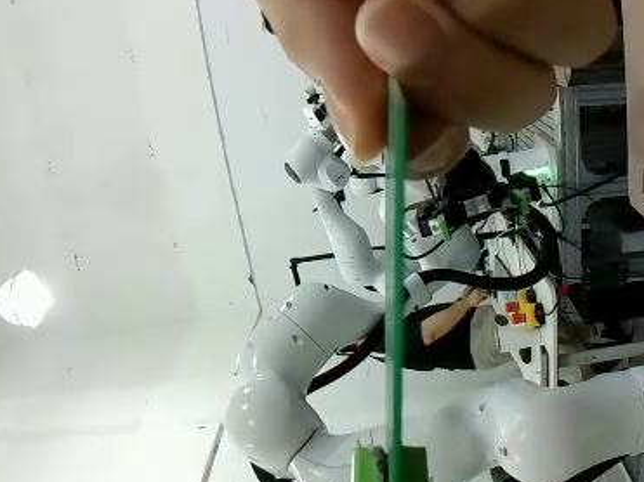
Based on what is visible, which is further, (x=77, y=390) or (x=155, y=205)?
(x=155, y=205)

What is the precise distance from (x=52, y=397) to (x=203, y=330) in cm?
147.1

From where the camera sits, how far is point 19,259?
5401 mm

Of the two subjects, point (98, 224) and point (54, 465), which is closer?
point (54, 465)

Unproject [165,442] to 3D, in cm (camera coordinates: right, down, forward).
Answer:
(-109.6, 136.6, 405.4)

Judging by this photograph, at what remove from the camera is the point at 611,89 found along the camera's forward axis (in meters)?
1.548

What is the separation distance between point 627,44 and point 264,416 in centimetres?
67.5

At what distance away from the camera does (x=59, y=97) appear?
4.967 meters

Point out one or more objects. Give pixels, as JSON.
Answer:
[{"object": "PCB", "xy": [391, 316]}]

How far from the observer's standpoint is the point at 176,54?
16.192 ft

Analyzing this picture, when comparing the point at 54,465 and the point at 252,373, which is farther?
the point at 54,465

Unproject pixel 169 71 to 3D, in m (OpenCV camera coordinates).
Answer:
(-1.272, -1.419, 4.981)

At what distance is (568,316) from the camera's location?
1978mm

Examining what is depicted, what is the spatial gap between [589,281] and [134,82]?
417.2 centimetres

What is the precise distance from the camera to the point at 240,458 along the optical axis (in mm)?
3823

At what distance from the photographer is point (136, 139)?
5.140m

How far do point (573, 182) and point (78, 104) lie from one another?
14.641 ft

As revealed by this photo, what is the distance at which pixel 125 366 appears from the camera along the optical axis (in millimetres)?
5103
